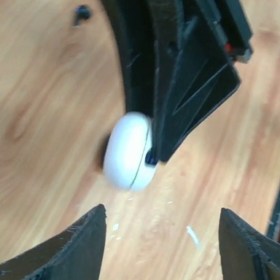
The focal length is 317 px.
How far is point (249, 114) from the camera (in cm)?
50.2
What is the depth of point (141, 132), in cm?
20.8
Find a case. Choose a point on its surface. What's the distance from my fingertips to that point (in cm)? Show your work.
Where the fingertips would meet: pixel (162, 214), depth: about 14.9 cm
Case: pixel (127, 152), depth: about 20.3 cm
Forward = object depth - fingertip depth = 20.3 - 14.9 = 5.4 cm
Right of the fingertips: about -2.3 cm
Down from the fingertips: about -3.4 cm
Total distance = sqrt(forward^2 + right^2 + down^2) = sqrt(5.4^2 + (-2.3)^2 + (-3.4)^2) = 6.8 cm
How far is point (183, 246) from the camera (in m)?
0.41
